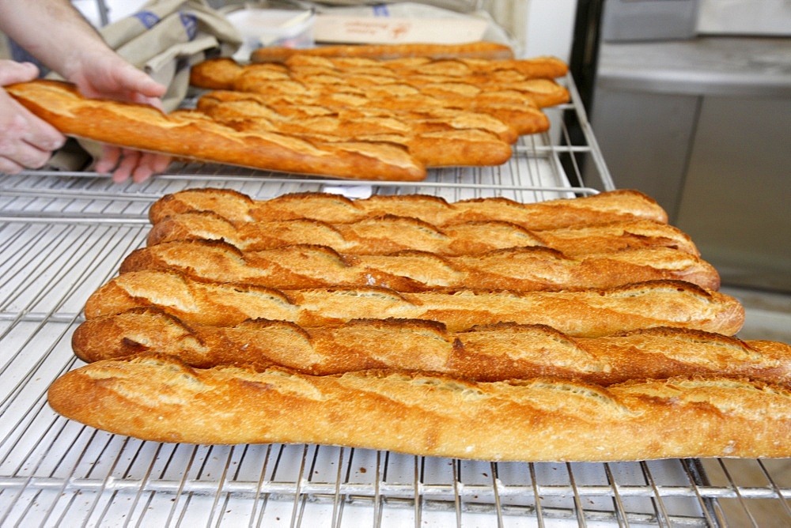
Prompt: From the camera's point of view, is the point at (437,215) or the golden brown baguette @ (426,303) farther away?
Response: The point at (437,215).

Prompt: From the camera's point of view, is the point at (576,281) or the point at (166,443) farther away?
Response: The point at (576,281).

Prompt: Distance of the point at (297,347) from the lens? (Unit: mm)
Response: The camera is 653 mm from the point at (297,347).

Prompt: how far between the point at (437,215) and the golden brown baguette @ (426,303)
(Unit: mm)
Response: Straight line: 147 mm.

Prompt: Distance, the point at (297,347) to the point at (576,281)? (Unit: mm)
Response: It's about 253 mm.

